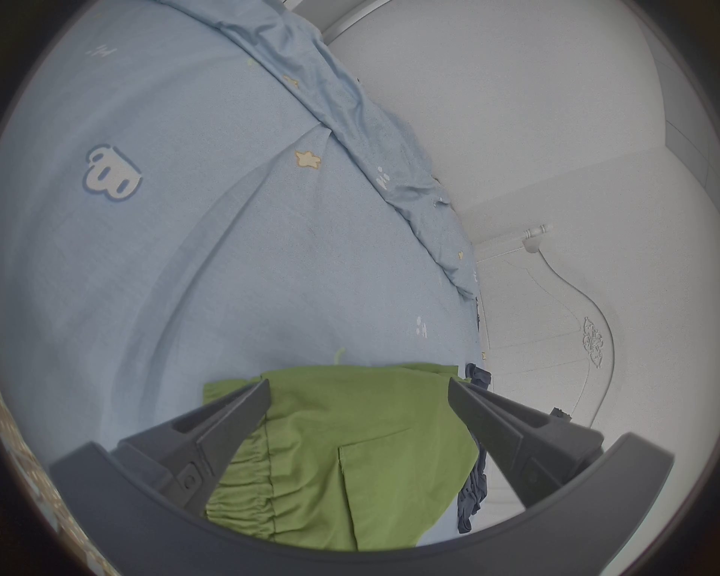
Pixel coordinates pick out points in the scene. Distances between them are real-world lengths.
Input: For the log: distance between pixel column 276, row 128 and pixel column 332, row 239?
Output: Approx. 14.8 cm
Input: From where the camera stands, is pixel column 290, row 303 or pixel column 449, row 225 closer?
Output: Pixel column 290, row 303
Input: Looking at this photo, what's the depth of pixel column 276, row 128?
Output: Approx. 17.3 cm
Input: What's the depth of pixel column 332, row 239 in this frame?
Output: Approx. 20.4 cm
Input: Compute the norm of the vector from pixel column 409, row 284 to pixel column 449, row 225.
Output: Approx. 32.7 cm
Input: what depth is pixel column 470, row 183 at
Output: Approx. 124.2 cm
Input: Based on this photo, what's the distance between pixel column 290, row 303 and pixel column 470, row 183?
Output: Approx. 162.7 cm
